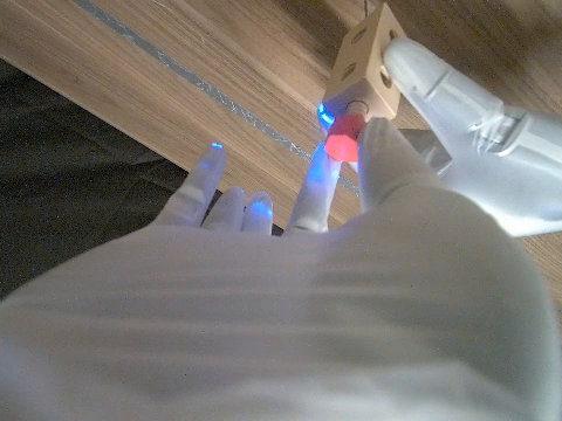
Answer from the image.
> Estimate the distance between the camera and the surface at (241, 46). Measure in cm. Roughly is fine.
30 centimetres
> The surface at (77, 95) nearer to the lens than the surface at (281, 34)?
no
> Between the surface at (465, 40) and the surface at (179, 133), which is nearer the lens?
the surface at (465, 40)
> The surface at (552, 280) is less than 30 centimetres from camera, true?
no
